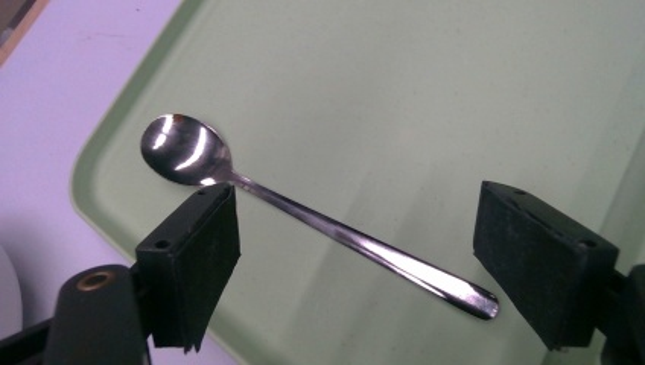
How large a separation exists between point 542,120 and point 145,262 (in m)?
0.143

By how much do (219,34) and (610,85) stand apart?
0.672ft

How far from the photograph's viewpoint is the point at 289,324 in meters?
0.138

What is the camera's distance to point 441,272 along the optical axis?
0.123 metres

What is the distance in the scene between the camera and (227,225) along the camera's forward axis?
0.309 ft

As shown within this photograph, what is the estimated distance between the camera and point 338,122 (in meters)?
0.160

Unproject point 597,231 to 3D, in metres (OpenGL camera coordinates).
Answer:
(0.094, -0.017, -0.112)

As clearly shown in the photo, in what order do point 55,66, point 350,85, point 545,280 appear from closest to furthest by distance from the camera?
point 545,280
point 350,85
point 55,66

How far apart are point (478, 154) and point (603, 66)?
57 millimetres

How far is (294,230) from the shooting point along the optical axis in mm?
150

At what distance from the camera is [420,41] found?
0.159m

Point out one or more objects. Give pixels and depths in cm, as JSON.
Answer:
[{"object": "spoon", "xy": [305, 218], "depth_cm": 15.0}, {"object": "green tray", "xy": [426, 92], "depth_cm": 14.9}]

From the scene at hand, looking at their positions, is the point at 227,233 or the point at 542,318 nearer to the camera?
the point at 542,318

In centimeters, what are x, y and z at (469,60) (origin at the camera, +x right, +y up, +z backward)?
(6.5, 5.5, -14.7)

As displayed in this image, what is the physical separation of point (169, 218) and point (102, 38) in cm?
26.1

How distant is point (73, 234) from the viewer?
7.95 inches

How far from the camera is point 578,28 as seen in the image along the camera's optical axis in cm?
13.5

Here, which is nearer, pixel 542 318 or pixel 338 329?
pixel 542 318
